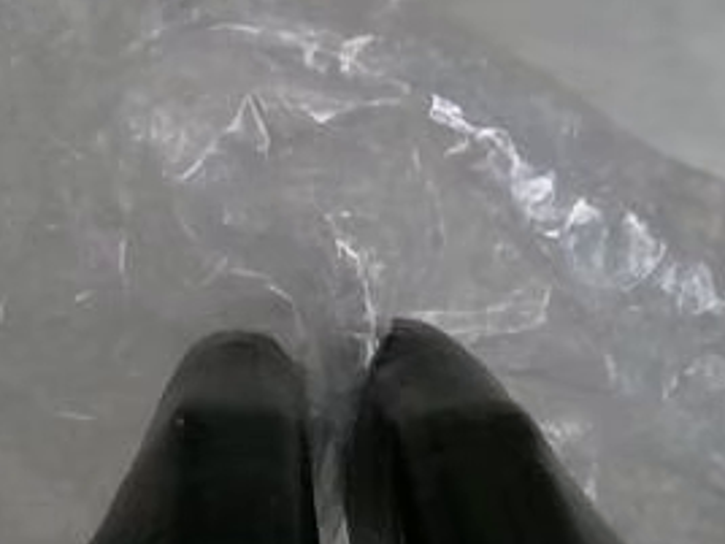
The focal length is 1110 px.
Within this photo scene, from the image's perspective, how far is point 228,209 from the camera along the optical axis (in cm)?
11.3

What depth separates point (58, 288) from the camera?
0.398 ft

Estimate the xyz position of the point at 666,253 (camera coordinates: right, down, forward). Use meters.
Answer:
(0.032, -0.002, 0.121)

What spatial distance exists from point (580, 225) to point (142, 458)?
2.37 inches

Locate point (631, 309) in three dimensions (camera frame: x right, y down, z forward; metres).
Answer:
(0.028, 0.004, 0.119)

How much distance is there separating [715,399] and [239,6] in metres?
0.066

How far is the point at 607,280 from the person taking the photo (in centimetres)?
11.9

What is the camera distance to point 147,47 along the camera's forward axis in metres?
0.119

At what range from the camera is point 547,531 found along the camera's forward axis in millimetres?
67

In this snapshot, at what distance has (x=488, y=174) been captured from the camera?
11.7 centimetres

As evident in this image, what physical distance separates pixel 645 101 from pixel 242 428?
634 mm

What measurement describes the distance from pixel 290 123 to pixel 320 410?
0.112 feet

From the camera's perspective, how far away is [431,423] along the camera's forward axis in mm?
76

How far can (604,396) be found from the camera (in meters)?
0.119

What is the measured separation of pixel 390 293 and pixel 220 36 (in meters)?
0.033

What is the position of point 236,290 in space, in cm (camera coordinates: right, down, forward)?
(-1.3, 0.2, 11.0)

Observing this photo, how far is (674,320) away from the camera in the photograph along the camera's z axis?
0.120 metres
